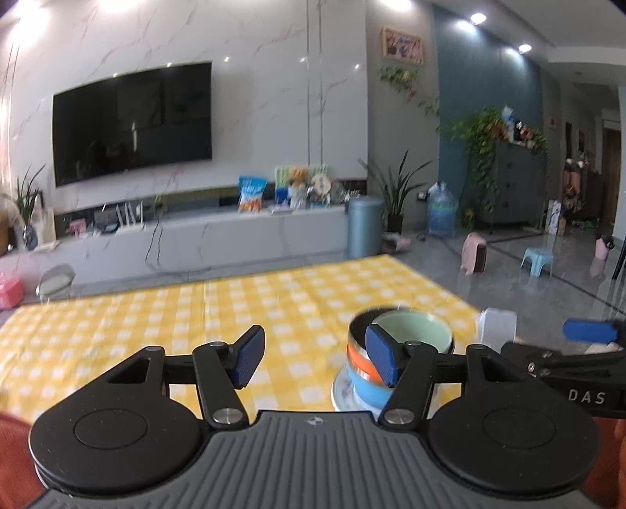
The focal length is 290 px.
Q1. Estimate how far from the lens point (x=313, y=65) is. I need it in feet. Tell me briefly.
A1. It's roughly 5.9 ft from the lens.

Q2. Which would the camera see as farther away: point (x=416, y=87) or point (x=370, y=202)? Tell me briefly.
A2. The farther one is point (x=416, y=87).

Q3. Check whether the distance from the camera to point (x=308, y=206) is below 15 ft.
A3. yes

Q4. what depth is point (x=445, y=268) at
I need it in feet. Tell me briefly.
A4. Looks like 5.9 ft.

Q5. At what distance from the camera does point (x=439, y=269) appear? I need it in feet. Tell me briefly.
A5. 5.8 ft, roughly.

